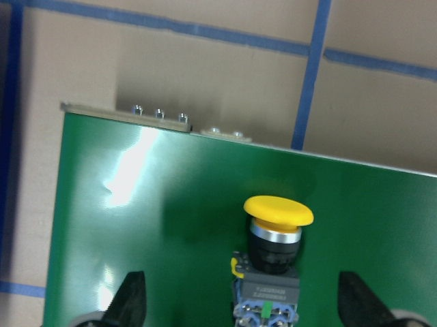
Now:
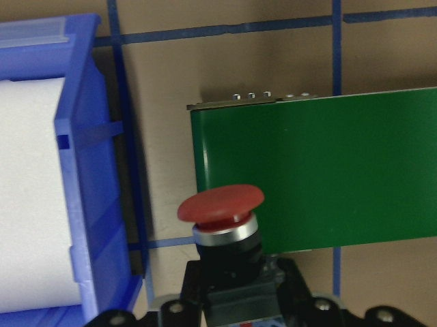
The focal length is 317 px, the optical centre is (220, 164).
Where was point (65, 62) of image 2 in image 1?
out of view
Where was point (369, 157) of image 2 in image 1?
[308, 249]
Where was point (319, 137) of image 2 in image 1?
[241, 201]
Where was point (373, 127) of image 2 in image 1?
[322, 207]
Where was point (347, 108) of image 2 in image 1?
[290, 169]
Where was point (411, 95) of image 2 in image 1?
[386, 175]
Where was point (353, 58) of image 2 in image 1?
[326, 108]
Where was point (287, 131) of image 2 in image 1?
[195, 179]
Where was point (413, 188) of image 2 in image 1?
hidden
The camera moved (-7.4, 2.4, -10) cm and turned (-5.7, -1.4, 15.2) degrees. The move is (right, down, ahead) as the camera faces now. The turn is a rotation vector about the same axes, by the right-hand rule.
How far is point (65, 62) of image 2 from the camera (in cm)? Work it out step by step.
In image 1: out of view, so can't triangulate
Depth by eye ≈ 29.8 cm
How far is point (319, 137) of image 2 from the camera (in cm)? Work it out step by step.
In image 1: (241, 201)
Lens distortion: small
With the camera's turn undone = (241, 201) rotated by (5.7, 1.4, -15.2) degrees = (253, 162)
Disparity in x = 253 - 319 = -66 px
Pixels from centre = 253 - 220 = 33 px
Depth = (focal length * move right - pixels from centre * move ahead) / disparity = (317 * (-7.4) - 33 * (-10)) / (-66) = (-2345.8 - (-330)) / (-66) = -2015.8 / (-66) = 30.5 cm
